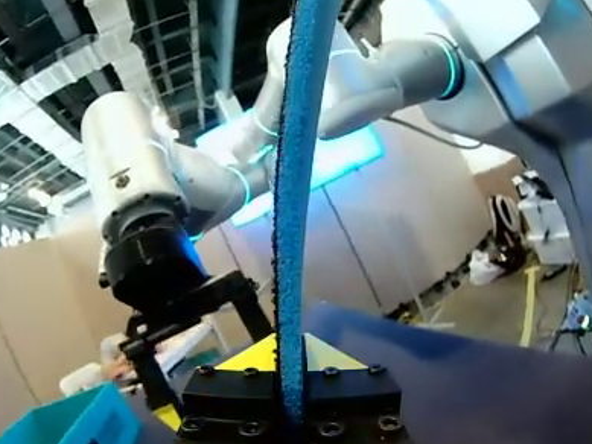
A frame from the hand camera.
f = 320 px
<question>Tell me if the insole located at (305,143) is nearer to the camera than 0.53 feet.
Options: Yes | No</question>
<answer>Yes</answer>
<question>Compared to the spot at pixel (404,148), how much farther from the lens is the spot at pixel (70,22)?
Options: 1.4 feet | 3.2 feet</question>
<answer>1.4 feet</answer>
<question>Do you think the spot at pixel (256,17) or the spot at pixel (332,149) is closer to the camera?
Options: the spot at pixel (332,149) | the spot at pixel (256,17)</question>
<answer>the spot at pixel (332,149)</answer>
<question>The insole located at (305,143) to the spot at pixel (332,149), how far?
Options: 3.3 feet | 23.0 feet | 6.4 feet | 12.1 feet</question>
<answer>6.4 feet</answer>
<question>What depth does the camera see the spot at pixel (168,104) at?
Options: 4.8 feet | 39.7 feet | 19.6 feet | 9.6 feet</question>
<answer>19.6 feet</answer>
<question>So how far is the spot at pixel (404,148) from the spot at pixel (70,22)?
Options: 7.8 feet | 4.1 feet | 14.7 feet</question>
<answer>14.7 feet</answer>
